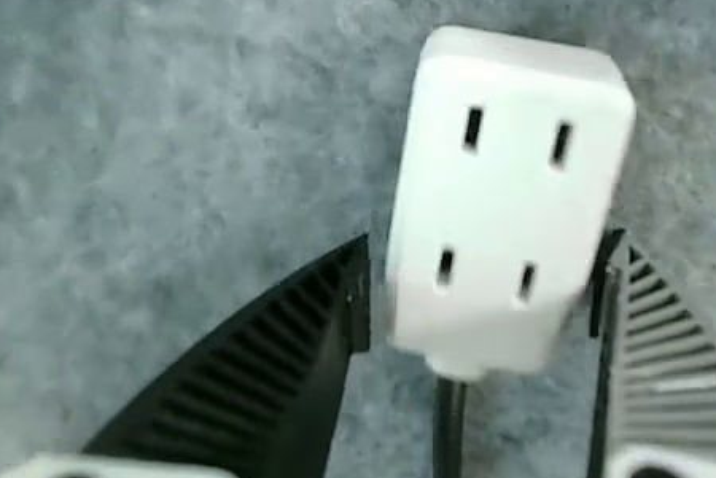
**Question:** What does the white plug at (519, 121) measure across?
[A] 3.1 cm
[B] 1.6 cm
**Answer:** A

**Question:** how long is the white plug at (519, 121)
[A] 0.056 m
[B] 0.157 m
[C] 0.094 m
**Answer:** A

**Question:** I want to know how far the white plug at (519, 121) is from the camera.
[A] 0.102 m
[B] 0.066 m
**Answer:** A

